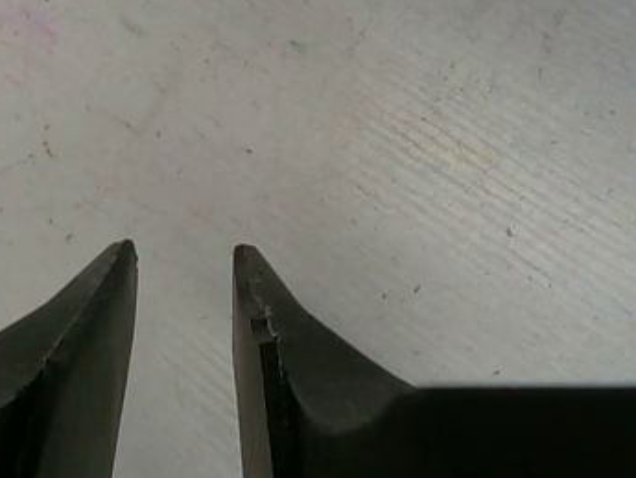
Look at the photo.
The depth of pixel (266,477) is 80 mm.
Straight-line distance, pixel (61,244) to pixel (144,133): 50 mm.
The distance from pixel (395,272) to pixel (458,305) is 22 mm.
The distance between the lens and pixel (61,244) is 251 mm.
The scene depth at pixel (458,305) is 239 mm.
